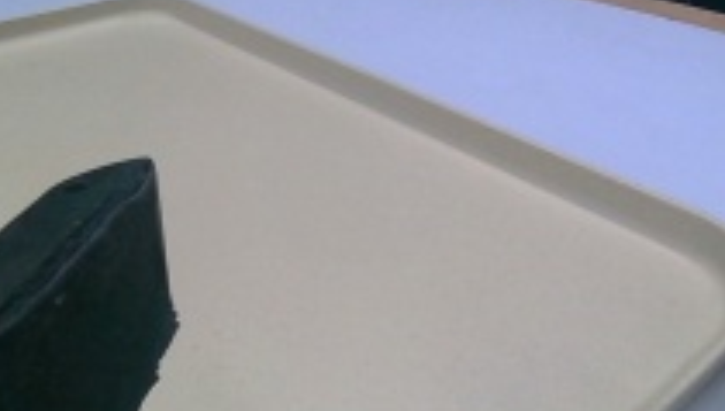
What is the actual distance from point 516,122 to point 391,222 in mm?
95

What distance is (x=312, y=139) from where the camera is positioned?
0.294m

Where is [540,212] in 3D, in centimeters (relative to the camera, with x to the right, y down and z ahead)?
(5.8, 0.2, 24.3)

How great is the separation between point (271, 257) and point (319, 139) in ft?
0.253

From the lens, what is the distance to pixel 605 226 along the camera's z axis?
234 mm

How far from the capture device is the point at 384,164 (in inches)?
10.83

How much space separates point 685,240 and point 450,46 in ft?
0.666

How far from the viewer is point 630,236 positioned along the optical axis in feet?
0.749

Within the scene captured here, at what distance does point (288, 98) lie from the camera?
32.9cm

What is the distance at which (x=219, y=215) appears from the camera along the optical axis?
24.9 cm

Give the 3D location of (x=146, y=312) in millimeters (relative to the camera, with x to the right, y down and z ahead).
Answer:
(-24, 12, 87)

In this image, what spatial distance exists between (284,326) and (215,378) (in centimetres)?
2.3

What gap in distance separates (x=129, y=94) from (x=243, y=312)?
169mm

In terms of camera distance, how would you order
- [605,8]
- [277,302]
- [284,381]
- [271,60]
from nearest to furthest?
[284,381] → [277,302] → [271,60] → [605,8]

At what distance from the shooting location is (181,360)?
0.192m

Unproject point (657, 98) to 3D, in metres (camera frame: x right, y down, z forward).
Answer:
(0.132, -0.048, 0.325)

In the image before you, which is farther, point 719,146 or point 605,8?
point 605,8

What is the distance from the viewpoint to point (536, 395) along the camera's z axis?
17.6cm

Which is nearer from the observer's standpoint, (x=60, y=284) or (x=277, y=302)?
(x=60, y=284)

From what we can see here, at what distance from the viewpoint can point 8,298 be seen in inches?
2.55

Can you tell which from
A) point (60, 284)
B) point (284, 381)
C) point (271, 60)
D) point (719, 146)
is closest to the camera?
point (60, 284)

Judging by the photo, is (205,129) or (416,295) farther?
(205,129)
